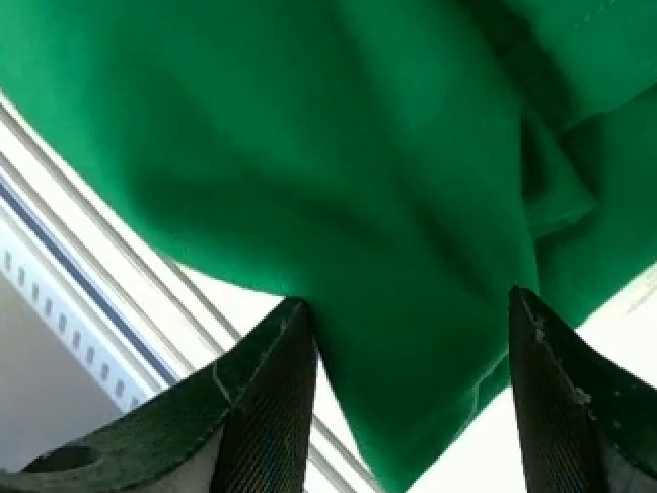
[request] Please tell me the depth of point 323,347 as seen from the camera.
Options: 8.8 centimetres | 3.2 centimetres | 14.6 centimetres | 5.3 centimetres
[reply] 14.6 centimetres
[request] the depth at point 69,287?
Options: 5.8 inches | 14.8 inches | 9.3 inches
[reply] 14.8 inches
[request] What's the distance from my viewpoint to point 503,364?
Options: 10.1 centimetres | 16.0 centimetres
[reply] 16.0 centimetres
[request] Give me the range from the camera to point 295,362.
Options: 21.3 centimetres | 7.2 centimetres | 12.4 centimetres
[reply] 12.4 centimetres
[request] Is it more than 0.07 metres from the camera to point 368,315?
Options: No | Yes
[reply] Yes
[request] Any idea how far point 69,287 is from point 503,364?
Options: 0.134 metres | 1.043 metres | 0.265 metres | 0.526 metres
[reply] 0.265 metres
